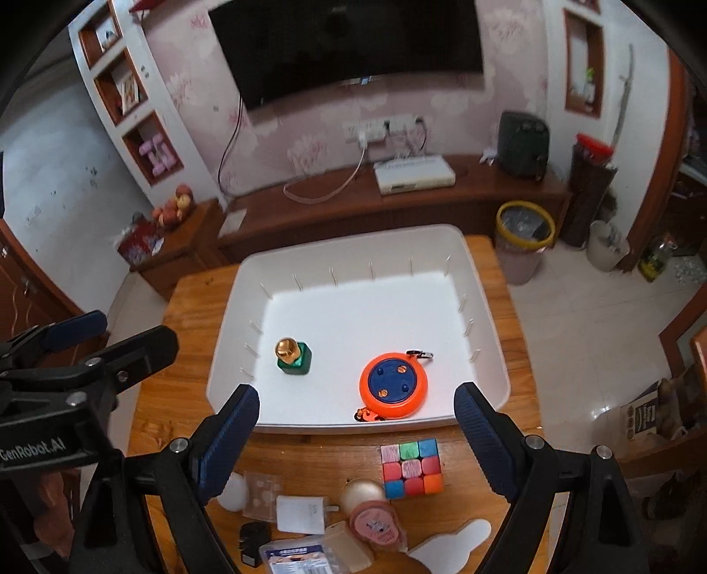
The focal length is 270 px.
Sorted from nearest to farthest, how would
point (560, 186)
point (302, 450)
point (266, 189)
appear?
point (302, 450)
point (560, 186)
point (266, 189)

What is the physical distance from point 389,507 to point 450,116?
1.43m

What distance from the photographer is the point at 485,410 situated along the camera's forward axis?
0.289ft

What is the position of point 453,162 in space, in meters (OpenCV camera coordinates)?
(0.461, -0.724, 1.112)

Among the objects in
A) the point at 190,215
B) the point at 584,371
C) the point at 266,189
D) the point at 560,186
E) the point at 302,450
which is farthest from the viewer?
the point at 266,189

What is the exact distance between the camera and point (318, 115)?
1.01 m

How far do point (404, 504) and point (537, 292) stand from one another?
1.16 metres

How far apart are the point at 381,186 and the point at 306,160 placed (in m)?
0.49

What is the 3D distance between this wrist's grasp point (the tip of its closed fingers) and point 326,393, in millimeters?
216

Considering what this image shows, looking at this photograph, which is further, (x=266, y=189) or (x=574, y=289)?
(x=266, y=189)

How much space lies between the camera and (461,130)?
1.05m

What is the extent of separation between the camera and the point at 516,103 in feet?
2.83

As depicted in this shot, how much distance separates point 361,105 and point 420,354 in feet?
3.89

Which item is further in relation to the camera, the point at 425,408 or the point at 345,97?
the point at 345,97

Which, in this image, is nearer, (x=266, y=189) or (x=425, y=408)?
(x=425, y=408)

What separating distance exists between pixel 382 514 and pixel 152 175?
1.72 m

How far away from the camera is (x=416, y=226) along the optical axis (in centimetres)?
112.1

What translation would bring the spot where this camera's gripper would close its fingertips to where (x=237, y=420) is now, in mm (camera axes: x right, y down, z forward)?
(-46, 3, -41)

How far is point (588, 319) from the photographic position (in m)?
0.92

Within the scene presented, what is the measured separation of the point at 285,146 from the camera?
1.13 metres

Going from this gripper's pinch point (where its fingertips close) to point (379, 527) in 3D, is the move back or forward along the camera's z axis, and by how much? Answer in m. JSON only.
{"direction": "forward", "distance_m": 0.079}

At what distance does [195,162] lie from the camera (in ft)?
3.44

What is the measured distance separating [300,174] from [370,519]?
1449mm

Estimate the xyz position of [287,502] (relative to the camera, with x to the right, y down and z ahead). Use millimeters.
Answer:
(-76, 209, 239)

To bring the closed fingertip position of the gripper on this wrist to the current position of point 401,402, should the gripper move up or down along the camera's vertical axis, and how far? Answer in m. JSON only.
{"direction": "down", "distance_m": 0.058}

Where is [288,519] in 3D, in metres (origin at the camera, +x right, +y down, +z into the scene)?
(-0.075, 0.225, 0.227)

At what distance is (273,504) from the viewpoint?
259 mm
